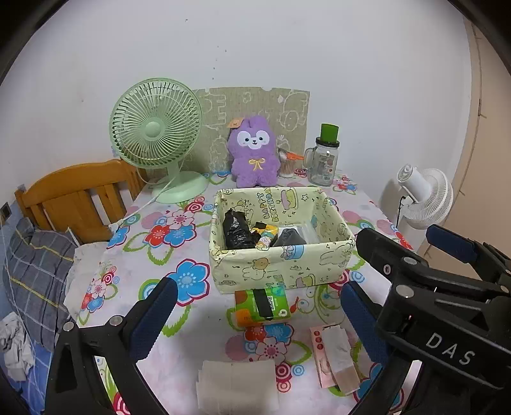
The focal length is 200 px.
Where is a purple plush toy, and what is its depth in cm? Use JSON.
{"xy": [254, 157], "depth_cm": 51.1}
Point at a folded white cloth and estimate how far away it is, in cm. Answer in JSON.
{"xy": [238, 387], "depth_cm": 16.1}
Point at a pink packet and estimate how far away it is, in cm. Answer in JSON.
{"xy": [331, 354], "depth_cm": 18.8}
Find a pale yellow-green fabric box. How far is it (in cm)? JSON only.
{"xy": [281, 272], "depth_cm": 25.5}
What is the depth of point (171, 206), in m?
0.476
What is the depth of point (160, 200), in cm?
48.9
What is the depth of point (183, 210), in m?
0.464
